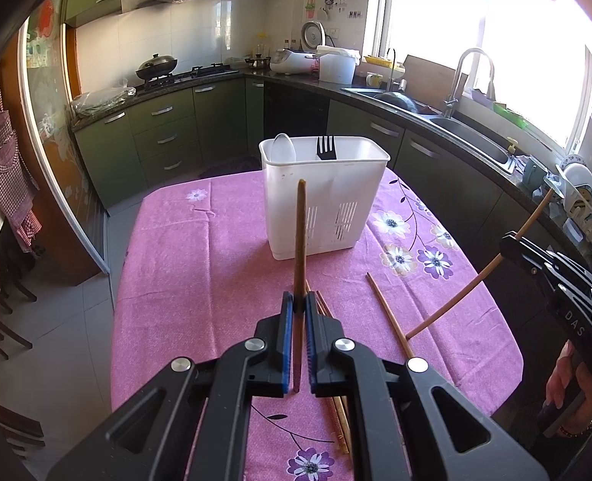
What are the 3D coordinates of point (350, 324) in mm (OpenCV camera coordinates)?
(67, 104, 271)

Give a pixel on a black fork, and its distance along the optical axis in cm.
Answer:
(325, 148), 27.7 cm

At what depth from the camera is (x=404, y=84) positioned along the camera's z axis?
964 millimetres

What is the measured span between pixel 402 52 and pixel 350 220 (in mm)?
1505

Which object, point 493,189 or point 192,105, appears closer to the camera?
point 493,189

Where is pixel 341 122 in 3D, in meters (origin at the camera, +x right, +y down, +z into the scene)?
(0.201, -0.523, 0.937)

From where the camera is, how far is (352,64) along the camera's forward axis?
0.988 m

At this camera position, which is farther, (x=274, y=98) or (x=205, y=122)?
(x=205, y=122)

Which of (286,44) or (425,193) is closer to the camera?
(425,193)

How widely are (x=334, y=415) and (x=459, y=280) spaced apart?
0.954ft

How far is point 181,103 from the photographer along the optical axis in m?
1.242

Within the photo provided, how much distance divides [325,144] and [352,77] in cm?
130.3

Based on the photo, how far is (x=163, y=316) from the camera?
0.260m

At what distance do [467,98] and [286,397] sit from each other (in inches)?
54.72

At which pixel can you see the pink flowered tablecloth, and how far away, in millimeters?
(208, 259), 328 millimeters

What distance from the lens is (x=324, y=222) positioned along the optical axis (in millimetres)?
294

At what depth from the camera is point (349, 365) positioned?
0.223 feet

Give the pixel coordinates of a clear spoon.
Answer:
[283, 147]

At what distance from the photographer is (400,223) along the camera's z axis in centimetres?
40.4

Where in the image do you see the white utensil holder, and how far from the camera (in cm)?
(326, 198), 26.2 cm

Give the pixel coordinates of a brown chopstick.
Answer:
(300, 229)

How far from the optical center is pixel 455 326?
0.867 ft
